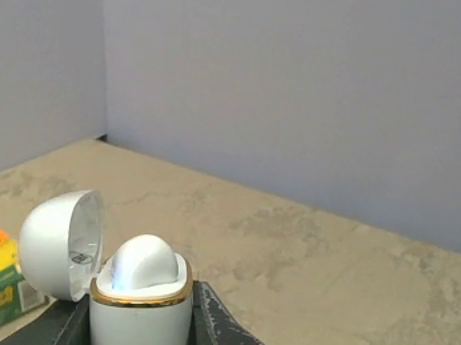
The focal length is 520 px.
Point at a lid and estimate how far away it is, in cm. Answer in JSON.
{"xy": [60, 251], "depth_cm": 10.4}
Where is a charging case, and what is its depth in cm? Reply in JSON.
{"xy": [140, 291], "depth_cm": 10.7}
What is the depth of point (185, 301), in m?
0.111
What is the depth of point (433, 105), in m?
0.629
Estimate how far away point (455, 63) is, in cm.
59.8
